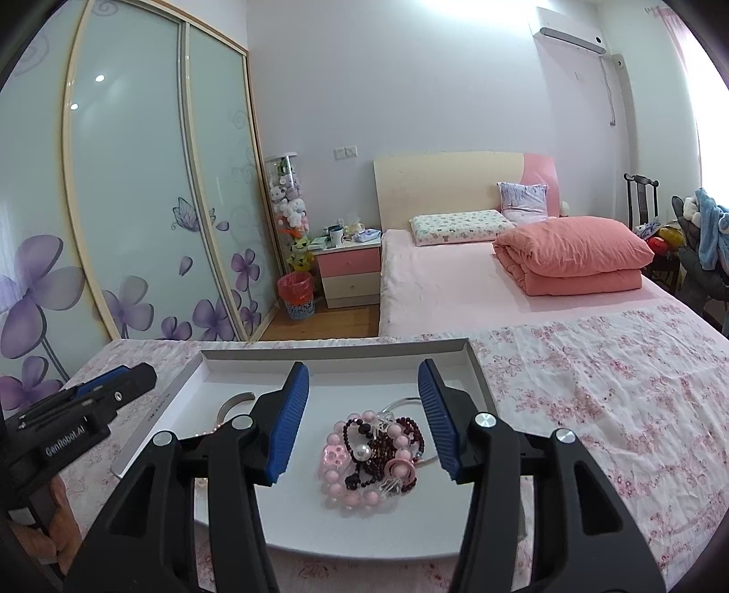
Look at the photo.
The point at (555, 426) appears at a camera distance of 0.6 feet.
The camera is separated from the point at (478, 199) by 6.2 feet.
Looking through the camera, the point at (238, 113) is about 5.2 feet away.
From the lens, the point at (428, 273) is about 4.3 feet away.
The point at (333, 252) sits 6.2 feet from the camera.
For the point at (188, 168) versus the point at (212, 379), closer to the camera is the point at (212, 379).
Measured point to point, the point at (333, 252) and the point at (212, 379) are 5.4 feet apart.
